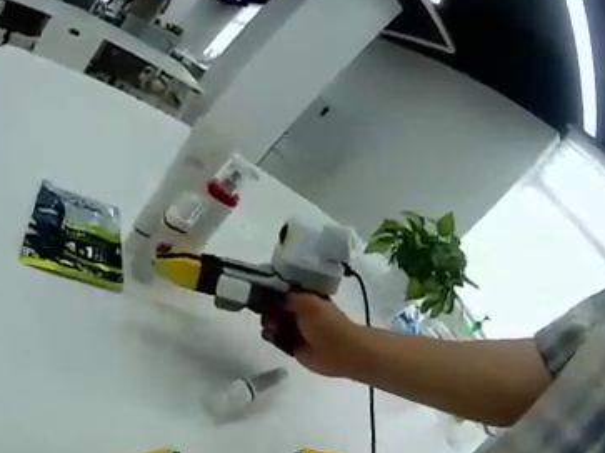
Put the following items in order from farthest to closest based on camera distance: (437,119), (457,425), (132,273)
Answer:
(437,119), (457,425), (132,273)

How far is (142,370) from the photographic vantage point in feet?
0.894

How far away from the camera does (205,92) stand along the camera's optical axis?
2848 millimetres

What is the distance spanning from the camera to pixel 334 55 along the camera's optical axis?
2.793m

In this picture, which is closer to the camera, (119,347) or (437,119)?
(119,347)

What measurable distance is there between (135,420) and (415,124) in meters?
3.296

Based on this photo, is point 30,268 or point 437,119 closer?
point 30,268

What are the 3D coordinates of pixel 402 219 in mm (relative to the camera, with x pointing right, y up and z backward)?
(829, 82, -2846)

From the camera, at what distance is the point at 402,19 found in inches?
128.34

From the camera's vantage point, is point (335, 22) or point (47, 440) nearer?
point (47, 440)

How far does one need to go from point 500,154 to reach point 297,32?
185.3cm

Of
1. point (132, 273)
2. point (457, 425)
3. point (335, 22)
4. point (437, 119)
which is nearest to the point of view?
point (132, 273)

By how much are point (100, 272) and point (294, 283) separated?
7.93 inches

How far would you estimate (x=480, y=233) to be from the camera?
2472 mm

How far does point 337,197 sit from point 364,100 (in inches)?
44.34

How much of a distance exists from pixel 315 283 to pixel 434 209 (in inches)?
102.68

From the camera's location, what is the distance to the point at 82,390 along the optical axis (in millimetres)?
210

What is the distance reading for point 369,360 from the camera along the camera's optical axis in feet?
1.093

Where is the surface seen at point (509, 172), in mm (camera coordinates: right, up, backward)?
(1658, 497, -2450)

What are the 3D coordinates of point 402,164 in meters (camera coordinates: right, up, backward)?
(0.895, 0.570, -3.025)

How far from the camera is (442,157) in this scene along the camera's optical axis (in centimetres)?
282.7

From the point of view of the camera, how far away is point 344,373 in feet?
1.122

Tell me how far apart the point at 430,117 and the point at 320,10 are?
4.337 feet
